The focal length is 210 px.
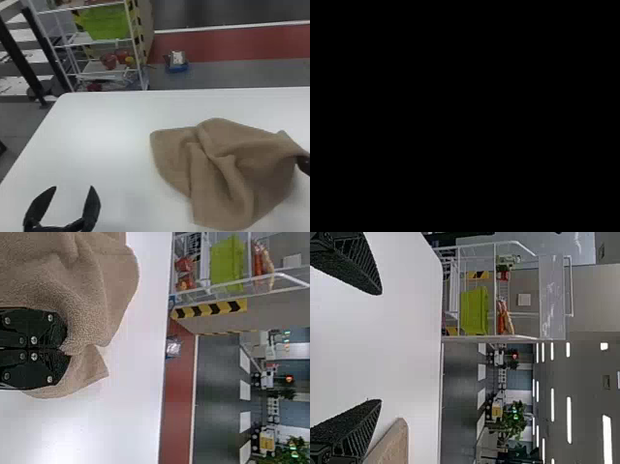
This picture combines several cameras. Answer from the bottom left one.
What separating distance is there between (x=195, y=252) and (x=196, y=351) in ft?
4.744

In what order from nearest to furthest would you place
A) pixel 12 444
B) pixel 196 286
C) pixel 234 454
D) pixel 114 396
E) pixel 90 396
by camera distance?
pixel 12 444 < pixel 90 396 < pixel 114 396 < pixel 196 286 < pixel 234 454

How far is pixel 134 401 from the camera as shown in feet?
1.502

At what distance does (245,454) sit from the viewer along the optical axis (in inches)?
245.70

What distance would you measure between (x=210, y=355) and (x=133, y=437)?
3566 millimetres

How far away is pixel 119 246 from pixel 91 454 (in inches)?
13.96

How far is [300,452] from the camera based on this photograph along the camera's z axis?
763.6 centimetres

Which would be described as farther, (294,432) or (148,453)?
(294,432)

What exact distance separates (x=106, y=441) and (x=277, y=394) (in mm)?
11729

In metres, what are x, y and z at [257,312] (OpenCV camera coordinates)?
(1.025, -0.358, 2.182)

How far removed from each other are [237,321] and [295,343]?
909.4 centimetres

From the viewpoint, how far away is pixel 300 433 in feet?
31.637

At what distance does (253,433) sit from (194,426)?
565.8cm

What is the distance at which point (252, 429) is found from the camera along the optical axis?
747.7 centimetres

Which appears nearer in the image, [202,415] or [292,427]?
[202,415]

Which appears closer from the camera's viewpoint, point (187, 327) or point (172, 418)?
point (172, 418)

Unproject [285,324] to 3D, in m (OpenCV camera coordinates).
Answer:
(1.422, -0.261, 2.386)

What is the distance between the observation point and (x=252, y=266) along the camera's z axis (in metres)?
1.397

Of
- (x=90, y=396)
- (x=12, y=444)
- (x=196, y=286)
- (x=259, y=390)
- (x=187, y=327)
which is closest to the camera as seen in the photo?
(x=12, y=444)

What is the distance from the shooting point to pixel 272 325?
2439 millimetres

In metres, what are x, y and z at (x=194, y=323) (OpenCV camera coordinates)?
(0.476, -0.305, 2.628)

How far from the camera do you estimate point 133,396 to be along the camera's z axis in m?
0.452

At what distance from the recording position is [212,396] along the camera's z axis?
12.622 ft
